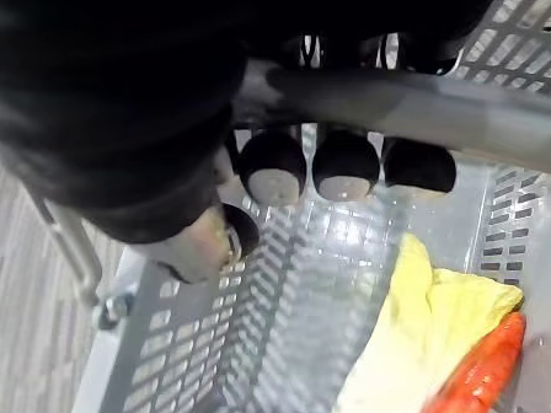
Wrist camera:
which one closer to camera, the spot at (299,248) or the spot at (12,365)? Reply in plain English.

Between the spot at (299,248) and the spot at (12,365), the one that comes first in depth is the spot at (299,248).

From the camera, how far is the spot at (180,191)? Reply in plain English.

The camera depth at the spot at (180,191) is 6.8 cm.

What's the camera depth reading for the spot at (540,65)? Reply in plain English.

The spot at (540,65) appears at a camera distance of 24.0 cm.

Between the spot at (299,248) and the spot at (151,229), what's the distance? Reply in plain English.

Taking depth into account, the spot at (299,248) and the spot at (151,229) are 27.8 cm apart.

depth from camera for the spot at (464,181)
Reply in plain English.

The estimated depth of the spot at (464,181) from the camera is 33.6 cm.

